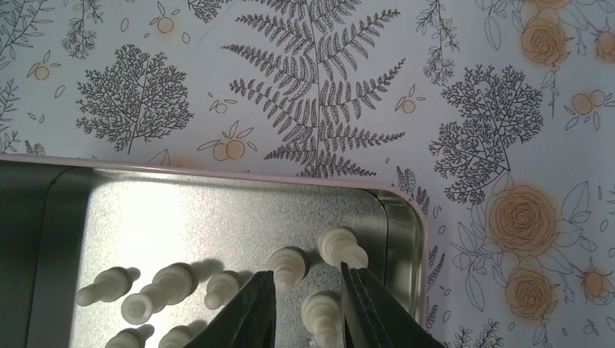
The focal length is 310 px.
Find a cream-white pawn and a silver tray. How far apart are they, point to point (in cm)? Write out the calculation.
Cream-white pawn: pixel (285, 262), depth ≈ 15.4 cm
Silver tray: pixel (109, 215), depth ≈ 16.2 cm
Gap across the image ≈ 9.6 cm
Depth gap = 16.2 - 15.4 = 0.8 cm
Distance = √(gap across the image² + depth gap²) = √(9.6² + 0.8²) = 9.6 cm
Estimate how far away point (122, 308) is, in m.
0.121
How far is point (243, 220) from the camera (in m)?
0.165
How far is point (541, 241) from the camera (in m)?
0.174
